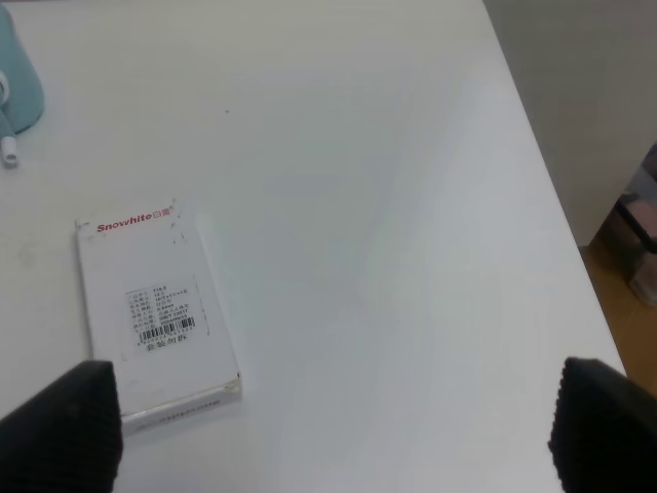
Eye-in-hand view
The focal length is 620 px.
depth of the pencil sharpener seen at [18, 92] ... 47 cm
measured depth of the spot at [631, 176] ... 111 cm
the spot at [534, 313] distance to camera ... 40 cm
